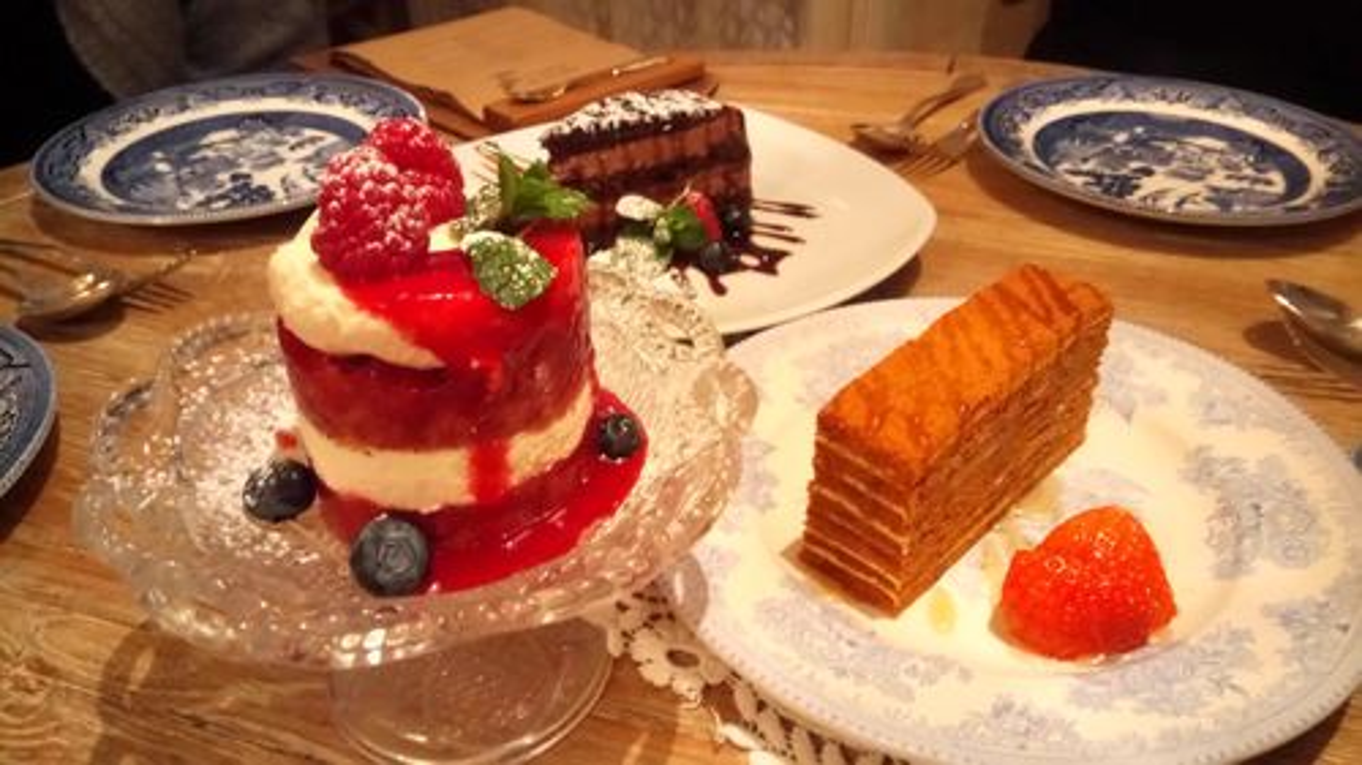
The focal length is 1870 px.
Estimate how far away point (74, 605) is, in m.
0.534
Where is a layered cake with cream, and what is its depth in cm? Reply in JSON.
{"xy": [445, 371], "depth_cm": 47.2}
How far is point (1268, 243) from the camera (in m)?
0.714
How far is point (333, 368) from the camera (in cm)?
47.8
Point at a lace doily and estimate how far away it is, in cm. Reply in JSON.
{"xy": [717, 687], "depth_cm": 50.3}
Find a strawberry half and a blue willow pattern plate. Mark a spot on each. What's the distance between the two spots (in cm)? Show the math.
Strawberry half: pixel (1088, 589), depth ~ 50.0 cm
Blue willow pattern plate: pixel (213, 148), depth ~ 79.2 cm
Difference across the image ~ 34.3 cm
Depth difference = 79.2 - 50.0 = 29.2 cm
Distance = sqrt(difference across the image**2 + depth difference**2) = sqrt(34.3**2 + 29.2**2) = 45.0 cm
